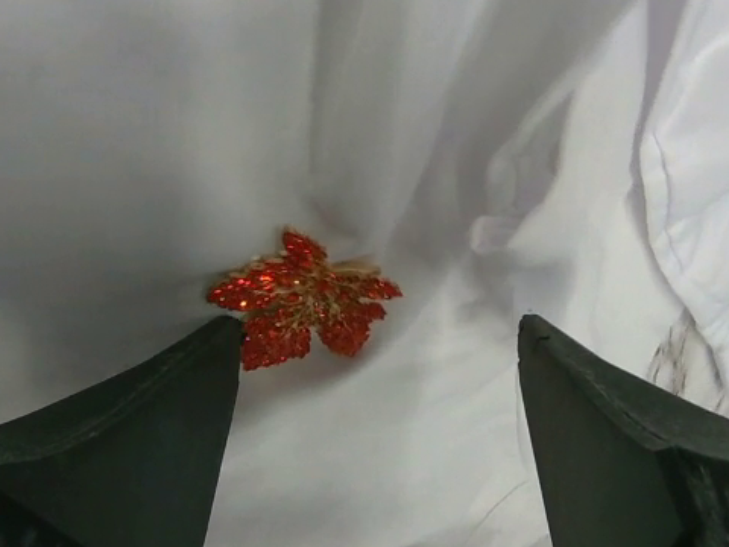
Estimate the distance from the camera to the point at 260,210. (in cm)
12.9 centimeters

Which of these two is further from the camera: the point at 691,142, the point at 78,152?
The point at 691,142

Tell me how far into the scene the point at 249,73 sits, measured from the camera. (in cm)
11.6 centimeters

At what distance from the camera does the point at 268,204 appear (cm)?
12.9 centimeters

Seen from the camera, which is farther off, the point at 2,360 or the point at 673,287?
The point at 673,287

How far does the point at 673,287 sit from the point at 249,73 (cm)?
20.4 centimeters

